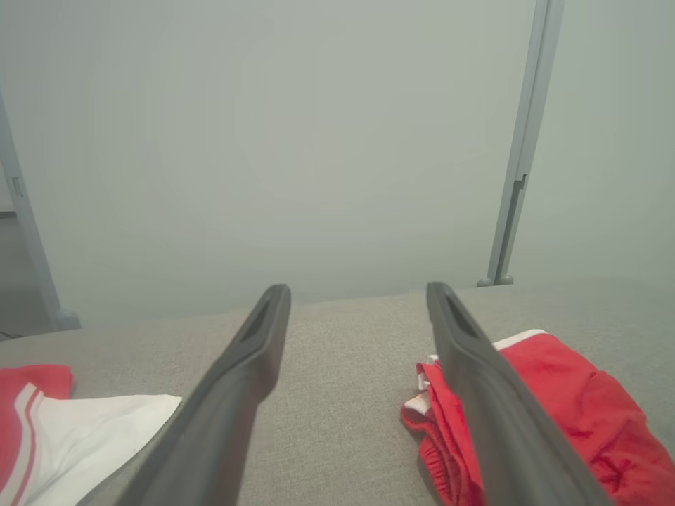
1. So how far away from us is the point at <190, 281> in this picture?
Depth: 71.8 centimetres.
2. Would you say the point at <438, 232> is behind the point at <478, 362>, depth-wise, from the camera's view?
Yes.
3. Work out how far the point at <472, 408> is from the point at <50, 284>.
The distance is about 83.1 centimetres.
4. Where along the depth axis is the point at <180, 45>, counting from the camera?
Around 57.8 centimetres.
5. Which is closer to the camera if you compare the point at <50, 284> and the point at <472, 408>?
The point at <472, 408> is closest.
